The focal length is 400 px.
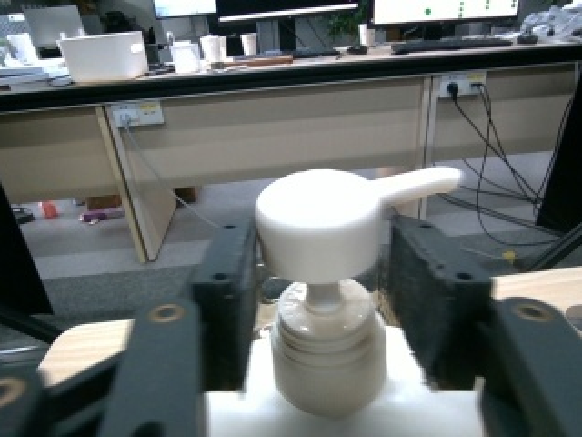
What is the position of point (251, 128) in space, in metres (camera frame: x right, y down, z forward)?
(-0.147, -0.337, 1.479)

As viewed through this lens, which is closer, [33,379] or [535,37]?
[33,379]

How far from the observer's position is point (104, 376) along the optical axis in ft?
0.212

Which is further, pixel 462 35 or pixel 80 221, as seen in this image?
pixel 80 221

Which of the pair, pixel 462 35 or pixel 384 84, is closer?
pixel 384 84

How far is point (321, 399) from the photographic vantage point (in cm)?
9.5

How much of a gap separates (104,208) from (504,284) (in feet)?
6.888

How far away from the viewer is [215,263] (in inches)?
3.17

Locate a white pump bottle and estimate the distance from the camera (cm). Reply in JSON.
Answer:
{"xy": [321, 335], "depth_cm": 9.2}

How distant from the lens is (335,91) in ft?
4.741

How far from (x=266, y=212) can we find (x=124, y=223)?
7.009ft

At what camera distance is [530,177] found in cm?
167.2

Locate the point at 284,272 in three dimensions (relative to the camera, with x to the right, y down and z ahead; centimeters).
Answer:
(-0.1, 1.2, 9.1)

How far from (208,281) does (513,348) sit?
0.172ft

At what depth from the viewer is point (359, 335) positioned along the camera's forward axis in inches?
3.72

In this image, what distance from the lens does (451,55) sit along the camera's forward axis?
3.174ft

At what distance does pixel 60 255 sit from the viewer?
1.801m

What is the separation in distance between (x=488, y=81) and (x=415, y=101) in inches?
11.18
